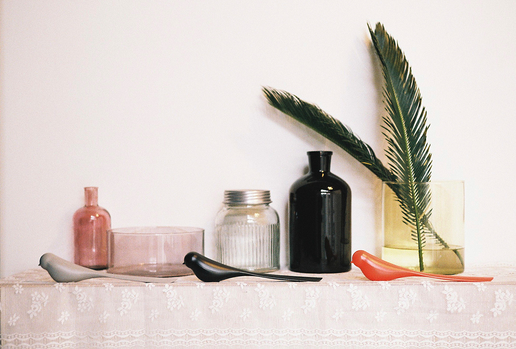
How much distance separates the camera from pixel column 32, row 27 in millimeters? Use a full sentence.
=> Pixel column 32, row 27 appears at a camera distance of 899 millimetres.
How far is the pink glass bowl near column 153, row 249 from where the picture was taken in millimeters? Use a full sentence.
=> Along the camera's viewing axis, the pink glass bowl near column 153, row 249 is 778 millimetres out.
Is the gap between the camera and the amber glass vase near column 431, row 229 smaller than 590 millimetres?
=> no
distance camera the pink glass bottle near column 91, row 232
[millimeters] Use a full sentence.
=> Along the camera's viewing axis, the pink glass bottle near column 91, row 232 is 843 millimetres out.
How far back from the lens is the black glass bottle near column 320, row 219 in millimeters? Use a full sentence.
=> Along the camera's viewing axis, the black glass bottle near column 320, row 219 is 806 millimetres out.
How far does the camera sit from pixel column 115, row 38 in millimeters? Use a full sentence.
=> In this image, the depth of pixel column 115, row 38 is roughly 902 millimetres.
